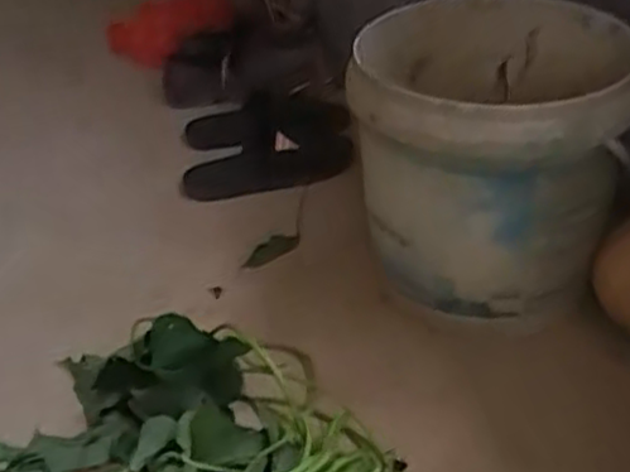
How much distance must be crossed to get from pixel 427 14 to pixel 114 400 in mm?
565

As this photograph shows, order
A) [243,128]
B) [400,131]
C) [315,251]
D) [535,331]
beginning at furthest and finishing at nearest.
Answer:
[243,128]
[315,251]
[535,331]
[400,131]

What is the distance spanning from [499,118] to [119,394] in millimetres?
481

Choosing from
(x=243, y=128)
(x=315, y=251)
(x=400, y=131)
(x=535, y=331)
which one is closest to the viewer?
(x=400, y=131)

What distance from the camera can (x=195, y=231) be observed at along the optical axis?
1.210 meters

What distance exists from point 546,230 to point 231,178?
1.684 ft

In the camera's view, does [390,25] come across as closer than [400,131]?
No

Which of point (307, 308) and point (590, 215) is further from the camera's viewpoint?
point (307, 308)

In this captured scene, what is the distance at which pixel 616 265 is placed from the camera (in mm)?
959

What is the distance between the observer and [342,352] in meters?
1.014

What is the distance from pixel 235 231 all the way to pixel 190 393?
0.360m

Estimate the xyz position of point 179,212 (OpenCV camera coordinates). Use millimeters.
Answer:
(-193, -33, 1249)

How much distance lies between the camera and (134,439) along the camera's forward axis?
2.750 ft

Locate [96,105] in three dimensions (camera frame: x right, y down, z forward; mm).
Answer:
(-399, -238, 1584)

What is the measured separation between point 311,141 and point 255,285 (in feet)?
0.965

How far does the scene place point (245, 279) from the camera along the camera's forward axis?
3.729ft

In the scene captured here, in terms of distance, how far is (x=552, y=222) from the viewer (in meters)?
0.922

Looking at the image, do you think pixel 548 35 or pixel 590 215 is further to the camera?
pixel 548 35

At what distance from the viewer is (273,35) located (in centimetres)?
168.6

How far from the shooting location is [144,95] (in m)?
1.504

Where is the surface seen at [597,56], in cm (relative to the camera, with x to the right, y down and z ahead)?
(32.7, -20.8, 102.7)

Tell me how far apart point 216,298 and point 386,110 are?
36.4 cm

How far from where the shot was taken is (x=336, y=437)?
33.25 inches
